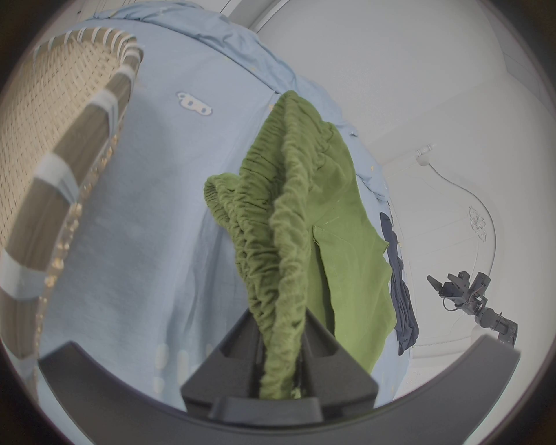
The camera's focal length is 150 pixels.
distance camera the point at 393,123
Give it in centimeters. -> 113.7 cm
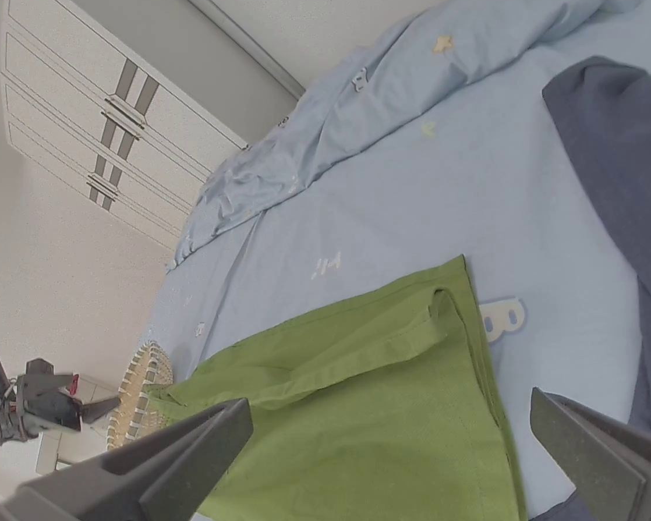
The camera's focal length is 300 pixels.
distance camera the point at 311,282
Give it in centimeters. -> 39.7 cm
